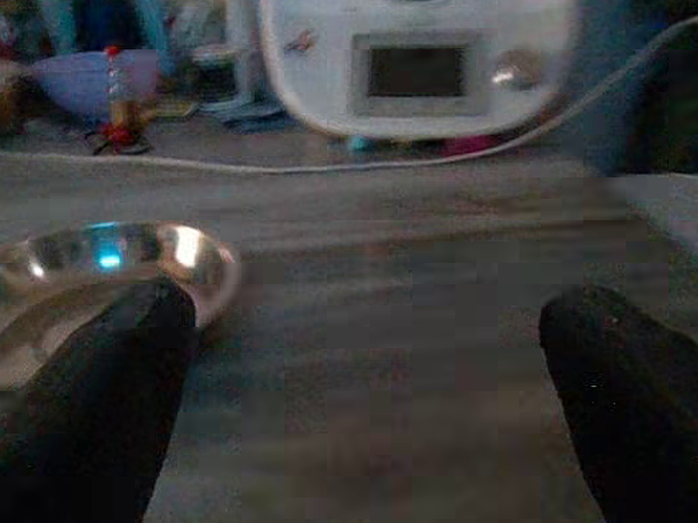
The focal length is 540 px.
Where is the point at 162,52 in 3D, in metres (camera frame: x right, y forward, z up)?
(-0.215, 0.615, 0.239)

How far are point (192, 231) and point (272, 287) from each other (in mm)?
50

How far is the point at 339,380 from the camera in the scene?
0.647ft

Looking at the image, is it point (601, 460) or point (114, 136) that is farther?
point (114, 136)

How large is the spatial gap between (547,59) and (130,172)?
347 millimetres

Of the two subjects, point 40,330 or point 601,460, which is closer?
point 601,460

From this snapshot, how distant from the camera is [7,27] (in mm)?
586

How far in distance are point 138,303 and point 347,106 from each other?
38.9 cm

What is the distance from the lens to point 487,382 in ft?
0.643

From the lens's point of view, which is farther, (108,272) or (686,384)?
(108,272)

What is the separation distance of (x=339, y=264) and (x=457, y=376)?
100mm

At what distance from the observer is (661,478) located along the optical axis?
67 millimetres

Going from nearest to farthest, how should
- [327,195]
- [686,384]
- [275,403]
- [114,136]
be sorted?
[686,384] < [275,403] < [327,195] < [114,136]

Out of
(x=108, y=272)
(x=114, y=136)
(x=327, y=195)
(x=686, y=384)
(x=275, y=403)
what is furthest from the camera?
(x=114, y=136)

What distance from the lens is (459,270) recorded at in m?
0.274

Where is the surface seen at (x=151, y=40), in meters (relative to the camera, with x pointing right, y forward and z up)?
(-0.227, 0.617, 0.254)

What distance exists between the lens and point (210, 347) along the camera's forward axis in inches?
8.44

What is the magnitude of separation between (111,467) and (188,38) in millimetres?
616

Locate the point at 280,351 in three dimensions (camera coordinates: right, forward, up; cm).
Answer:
(-2.7, 21.3, -3.6)

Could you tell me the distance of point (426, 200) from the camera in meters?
0.362

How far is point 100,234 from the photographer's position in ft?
0.872

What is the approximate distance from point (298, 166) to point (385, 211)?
0.113 meters

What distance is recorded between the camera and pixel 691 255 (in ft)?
0.931
